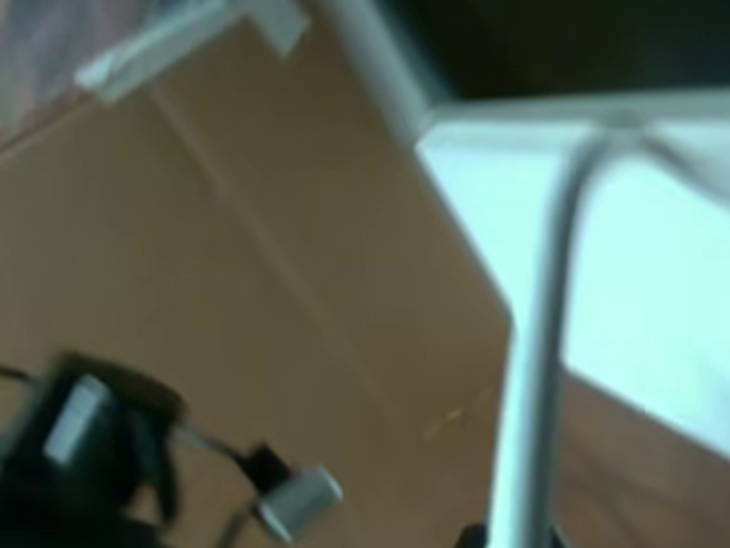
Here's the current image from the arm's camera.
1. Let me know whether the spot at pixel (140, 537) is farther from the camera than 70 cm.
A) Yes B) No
B
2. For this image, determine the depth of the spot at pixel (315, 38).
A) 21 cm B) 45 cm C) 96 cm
C
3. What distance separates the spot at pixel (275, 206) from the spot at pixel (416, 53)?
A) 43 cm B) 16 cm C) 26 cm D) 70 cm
C
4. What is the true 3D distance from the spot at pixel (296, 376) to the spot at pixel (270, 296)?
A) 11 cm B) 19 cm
A
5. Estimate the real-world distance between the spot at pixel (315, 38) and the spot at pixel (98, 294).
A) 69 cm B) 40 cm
B
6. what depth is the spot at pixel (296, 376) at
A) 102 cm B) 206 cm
A
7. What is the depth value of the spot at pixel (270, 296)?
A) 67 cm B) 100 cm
B
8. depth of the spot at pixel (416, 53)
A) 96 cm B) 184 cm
A
